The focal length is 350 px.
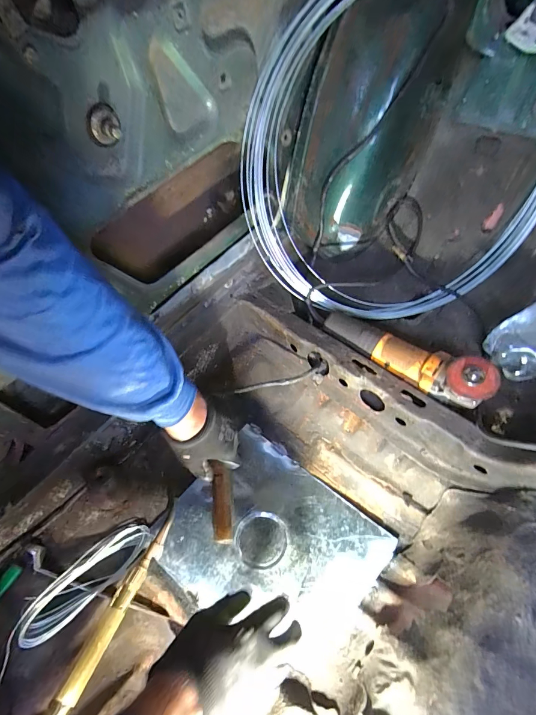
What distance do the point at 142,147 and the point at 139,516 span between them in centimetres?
52.8

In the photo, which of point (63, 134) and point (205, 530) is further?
point (205, 530)

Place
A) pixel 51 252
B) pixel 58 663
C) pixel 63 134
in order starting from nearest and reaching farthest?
pixel 51 252 → pixel 63 134 → pixel 58 663

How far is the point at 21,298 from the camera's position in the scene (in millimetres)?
274

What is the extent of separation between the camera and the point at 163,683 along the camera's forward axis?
280mm

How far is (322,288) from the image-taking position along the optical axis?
0.64 meters

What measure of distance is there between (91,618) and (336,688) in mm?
350

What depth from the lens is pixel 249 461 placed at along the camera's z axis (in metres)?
0.60

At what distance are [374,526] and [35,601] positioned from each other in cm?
50.2

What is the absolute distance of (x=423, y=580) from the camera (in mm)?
429

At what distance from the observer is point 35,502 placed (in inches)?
19.61

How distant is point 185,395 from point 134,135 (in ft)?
0.99

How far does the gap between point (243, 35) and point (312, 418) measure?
543 millimetres

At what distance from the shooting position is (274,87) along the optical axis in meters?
0.53

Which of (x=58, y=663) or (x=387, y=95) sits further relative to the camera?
(x=387, y=95)

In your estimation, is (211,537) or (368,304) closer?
(211,537)

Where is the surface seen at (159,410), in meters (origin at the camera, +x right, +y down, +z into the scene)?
(-0.122, 0.063, 0.382)

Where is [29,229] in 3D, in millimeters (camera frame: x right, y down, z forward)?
(-178, -91, 267)

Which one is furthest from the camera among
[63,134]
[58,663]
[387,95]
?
[387,95]

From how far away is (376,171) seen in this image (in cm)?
61.9

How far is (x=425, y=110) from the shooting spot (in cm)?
62.8

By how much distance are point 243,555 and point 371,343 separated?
40.0 cm

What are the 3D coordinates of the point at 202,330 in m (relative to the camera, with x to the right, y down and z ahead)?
(-0.120, -0.041, 0.641)
